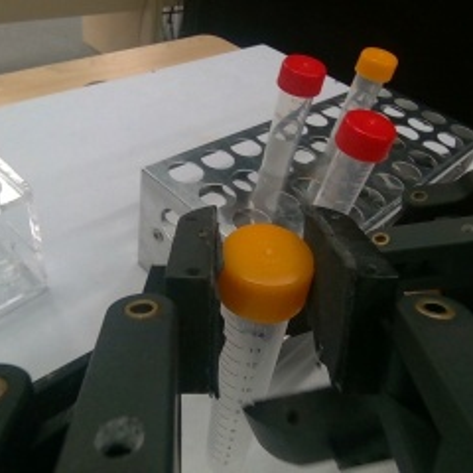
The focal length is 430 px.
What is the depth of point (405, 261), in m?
0.13
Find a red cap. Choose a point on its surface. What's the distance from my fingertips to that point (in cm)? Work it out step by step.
Where the fingertips would meet: pixel (252, 264), depth ≈ 11.4 cm
Red cap: pixel (302, 73), depth ≈ 19.1 cm
Ahead = object depth − fingertip depth = 19.1 − 11.4 = 7.7 cm
Right of the fingertips ≈ 2.9 cm
Down from the fingertips ≈ -8.0 cm
Straight-line distance = √(ahead² + right² + down²) = √(7.7² + 2.9² + (-8.0)²) = 11.5 cm
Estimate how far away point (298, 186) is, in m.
0.23
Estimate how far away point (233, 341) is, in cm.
10.1
